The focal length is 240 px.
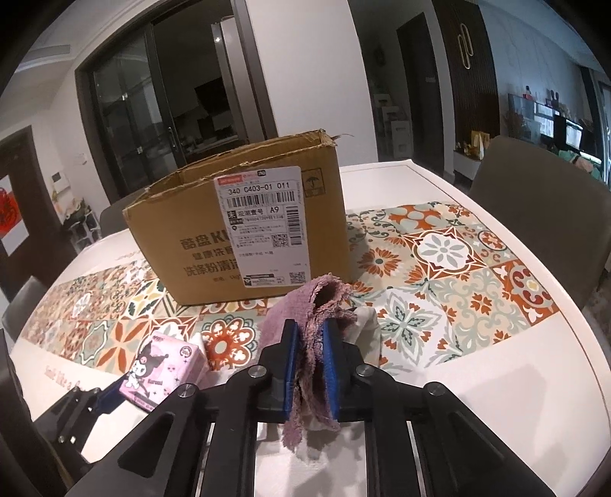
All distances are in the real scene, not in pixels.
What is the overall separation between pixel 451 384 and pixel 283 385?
0.150 m

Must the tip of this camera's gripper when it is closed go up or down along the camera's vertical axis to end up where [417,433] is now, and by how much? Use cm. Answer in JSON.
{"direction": "down", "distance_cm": 2.0}

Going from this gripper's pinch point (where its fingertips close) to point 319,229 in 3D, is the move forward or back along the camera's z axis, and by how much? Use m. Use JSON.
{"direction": "forward", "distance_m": 0.080}

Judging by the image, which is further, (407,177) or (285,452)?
(407,177)

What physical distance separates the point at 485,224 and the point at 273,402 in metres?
0.385

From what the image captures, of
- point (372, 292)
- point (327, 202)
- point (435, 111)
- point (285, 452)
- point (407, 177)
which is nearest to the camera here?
point (285, 452)

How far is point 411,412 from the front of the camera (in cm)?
6.2

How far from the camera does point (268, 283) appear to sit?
251 millimetres

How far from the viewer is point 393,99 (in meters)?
2.889

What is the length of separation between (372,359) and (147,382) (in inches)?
7.16

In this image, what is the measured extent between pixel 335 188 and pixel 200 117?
12.782ft

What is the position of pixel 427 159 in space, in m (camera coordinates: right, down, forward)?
(1.608, -1.415, 2.696)

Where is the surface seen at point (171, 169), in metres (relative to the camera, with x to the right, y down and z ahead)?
(-1.050, -0.722, 1.477)

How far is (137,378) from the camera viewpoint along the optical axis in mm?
133

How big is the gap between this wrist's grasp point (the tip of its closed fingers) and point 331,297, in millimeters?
21

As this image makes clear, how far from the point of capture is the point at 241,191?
18.5 centimetres

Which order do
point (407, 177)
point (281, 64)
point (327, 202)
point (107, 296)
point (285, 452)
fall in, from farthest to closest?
1. point (281, 64)
2. point (407, 177)
3. point (107, 296)
4. point (327, 202)
5. point (285, 452)

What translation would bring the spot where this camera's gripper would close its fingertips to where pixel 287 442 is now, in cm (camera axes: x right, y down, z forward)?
(-1.4, 7.1, -1.7)

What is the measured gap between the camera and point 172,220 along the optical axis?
19.8cm

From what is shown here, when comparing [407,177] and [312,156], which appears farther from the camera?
[407,177]

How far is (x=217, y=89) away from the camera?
2587 mm

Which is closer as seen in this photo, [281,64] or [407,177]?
[407,177]

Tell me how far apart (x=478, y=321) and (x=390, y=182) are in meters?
0.385

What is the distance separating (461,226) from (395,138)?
3341 millimetres

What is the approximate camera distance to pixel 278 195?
0.188m

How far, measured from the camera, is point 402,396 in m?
0.068

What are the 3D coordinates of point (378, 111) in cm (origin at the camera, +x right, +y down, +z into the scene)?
(105.1, -229.4, 291.0)
